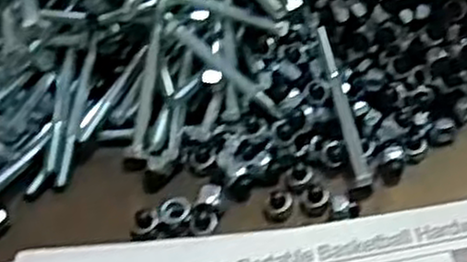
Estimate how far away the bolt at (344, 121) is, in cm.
47.0
